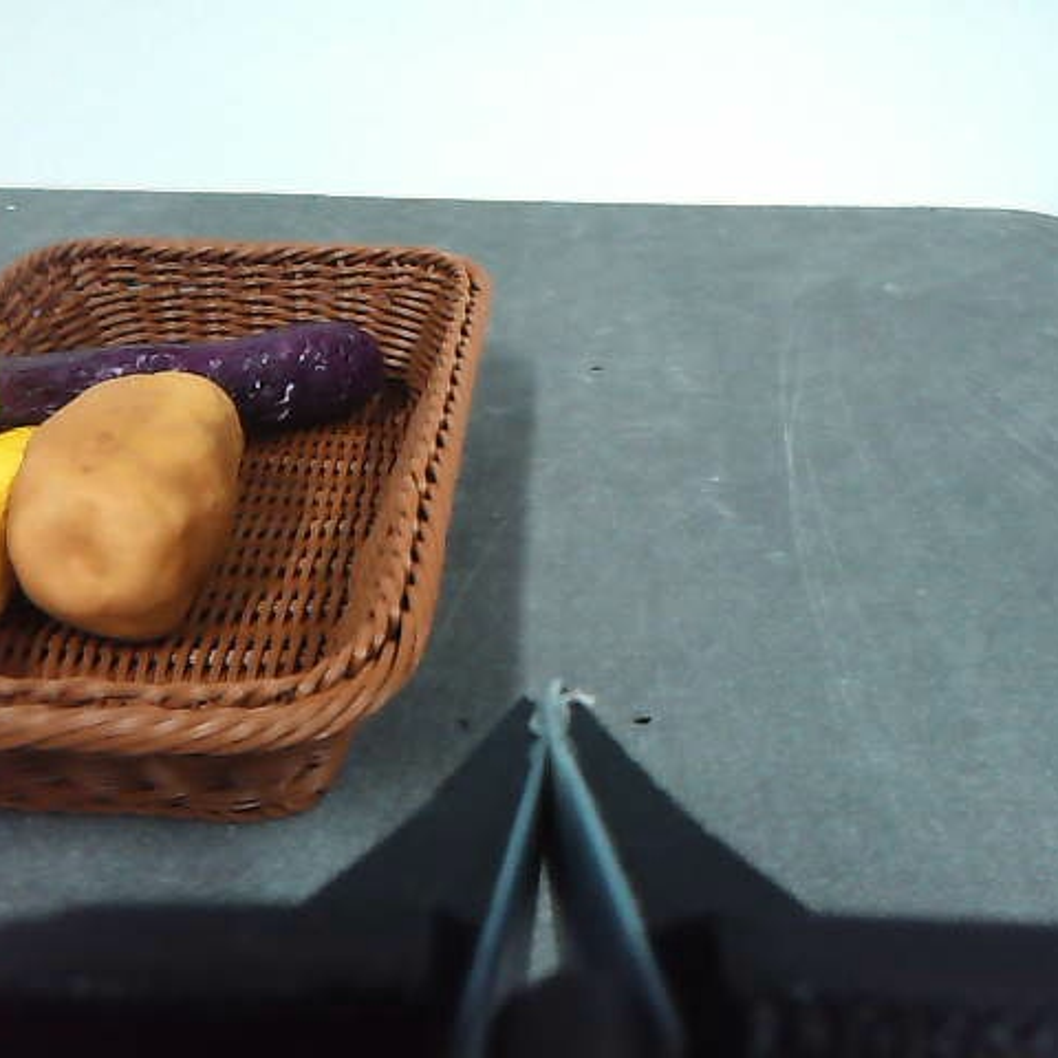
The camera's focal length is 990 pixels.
direction to move the orange-brown potato to reach the purple eggplant, left or right: right
the location of the wicker basket seen at (221, 721) relative to the orange-brown potato seen at (124, 497), in camera left/right, up/down, forward/back: 47mm to the right, 48mm down and 63mm back
Vertical direction of the wicker basket seen at (221, 721) from the purple eggplant in the frame: down
the depth move for the purple eggplant to reach the wicker basket seen at (221, 721), relative to the camera, is closer
